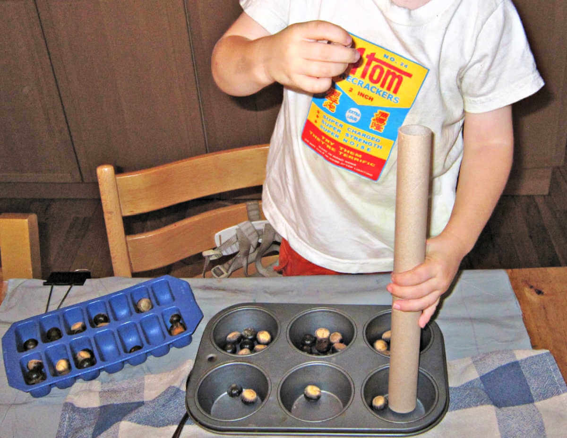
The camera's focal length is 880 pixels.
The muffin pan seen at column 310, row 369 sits 0.97 m from the camera.
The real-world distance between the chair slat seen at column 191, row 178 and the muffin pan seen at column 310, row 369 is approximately 0.37 m.
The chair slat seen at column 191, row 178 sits 1.22 m from the camera.
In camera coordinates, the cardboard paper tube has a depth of 0.84 m.
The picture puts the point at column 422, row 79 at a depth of 0.99 m.
